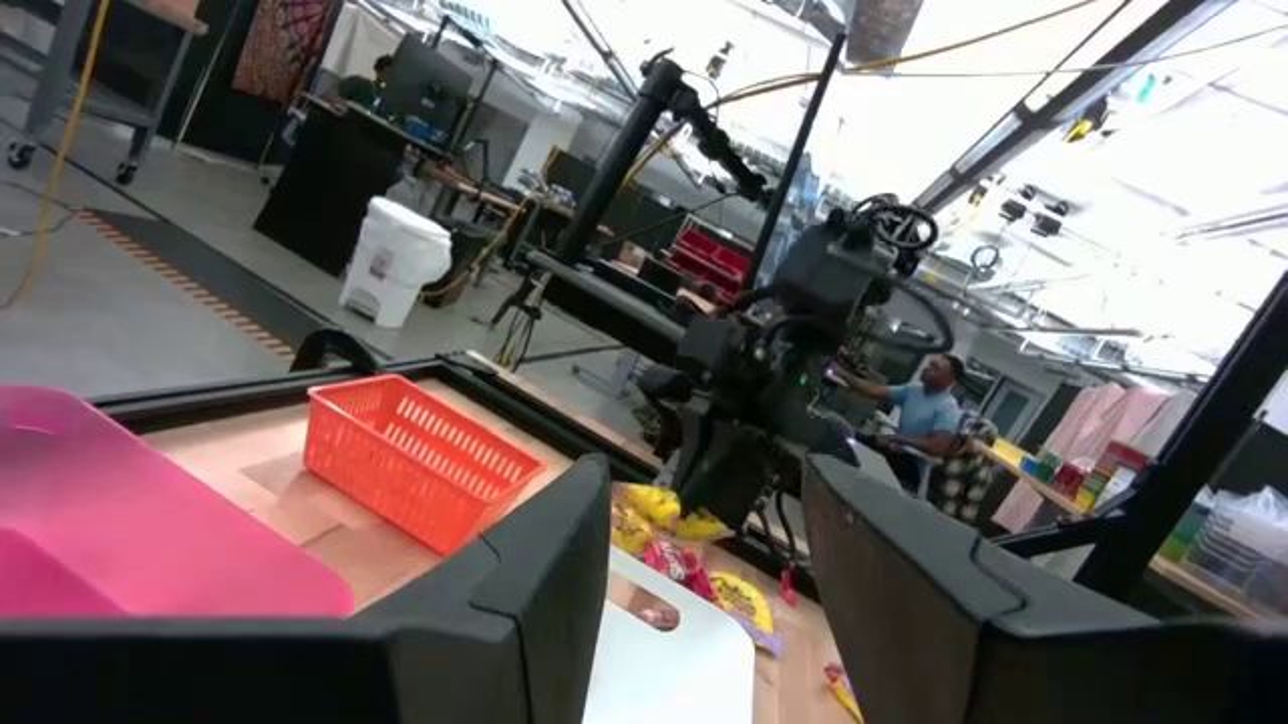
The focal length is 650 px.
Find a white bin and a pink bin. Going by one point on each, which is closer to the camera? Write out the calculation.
White bin: at (399, 260), depth ≈ 360.3 cm
Pink bin: at (127, 544), depth ≈ 28.8 cm
Compare the depths: 28.8 < 360.3
Closer: pink bin
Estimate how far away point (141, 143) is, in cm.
367.1
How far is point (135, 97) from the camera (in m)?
3.556
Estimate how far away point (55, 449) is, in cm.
29.2
